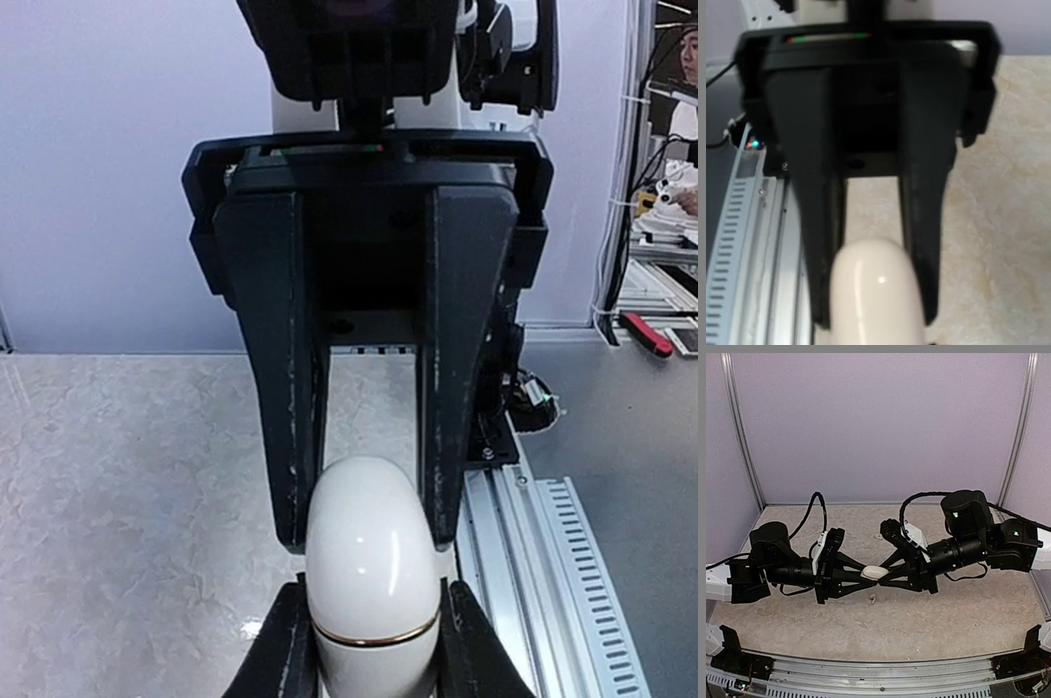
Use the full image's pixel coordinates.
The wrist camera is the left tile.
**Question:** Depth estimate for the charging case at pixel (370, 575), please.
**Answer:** Somewhere near 7.4 cm.

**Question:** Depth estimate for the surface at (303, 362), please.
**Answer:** Somewhere near 10.9 cm.

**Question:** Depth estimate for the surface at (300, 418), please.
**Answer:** Somewhere near 10.7 cm.

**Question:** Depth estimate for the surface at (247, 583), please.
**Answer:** Somewhere near 39.0 cm.

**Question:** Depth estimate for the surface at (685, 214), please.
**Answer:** Somewhere near 118.2 cm.

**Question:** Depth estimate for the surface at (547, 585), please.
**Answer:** Somewhere near 37.1 cm.

